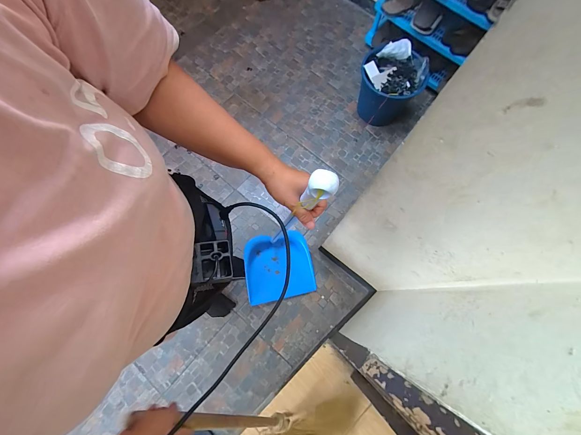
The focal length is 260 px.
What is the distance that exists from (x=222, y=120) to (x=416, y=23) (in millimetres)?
1396

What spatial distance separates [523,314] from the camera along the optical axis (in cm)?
36.1

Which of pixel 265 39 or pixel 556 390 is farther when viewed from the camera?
pixel 265 39

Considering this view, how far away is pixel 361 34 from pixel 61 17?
178.1cm

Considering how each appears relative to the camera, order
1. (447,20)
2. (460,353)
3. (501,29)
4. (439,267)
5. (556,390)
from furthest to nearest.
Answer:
(447,20)
(439,267)
(460,353)
(556,390)
(501,29)

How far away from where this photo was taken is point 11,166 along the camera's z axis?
146 mm

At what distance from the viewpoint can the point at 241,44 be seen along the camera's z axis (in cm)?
146.3

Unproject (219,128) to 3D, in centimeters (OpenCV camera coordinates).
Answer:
(-9.3, -11.7, 34.8)

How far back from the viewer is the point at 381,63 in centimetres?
122.3

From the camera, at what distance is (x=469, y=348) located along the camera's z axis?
391 mm

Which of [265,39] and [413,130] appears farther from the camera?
[265,39]

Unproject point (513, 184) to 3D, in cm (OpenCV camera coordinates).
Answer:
(25.7, -3.8, 30.3)

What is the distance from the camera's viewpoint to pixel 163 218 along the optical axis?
0.26m

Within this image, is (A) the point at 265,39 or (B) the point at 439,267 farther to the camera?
(A) the point at 265,39

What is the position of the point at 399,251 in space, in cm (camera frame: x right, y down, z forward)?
(26.2, 8.3, 63.5)

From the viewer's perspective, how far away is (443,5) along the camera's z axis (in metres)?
1.17

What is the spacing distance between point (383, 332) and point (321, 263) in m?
0.49

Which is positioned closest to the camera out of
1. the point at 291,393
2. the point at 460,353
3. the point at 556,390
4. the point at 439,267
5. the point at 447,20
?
the point at 556,390

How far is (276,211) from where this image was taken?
122.6 centimetres

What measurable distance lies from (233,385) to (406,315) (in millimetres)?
739

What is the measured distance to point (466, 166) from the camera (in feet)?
1.08

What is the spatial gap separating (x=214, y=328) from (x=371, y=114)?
115.8cm

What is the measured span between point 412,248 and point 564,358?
0.31 m
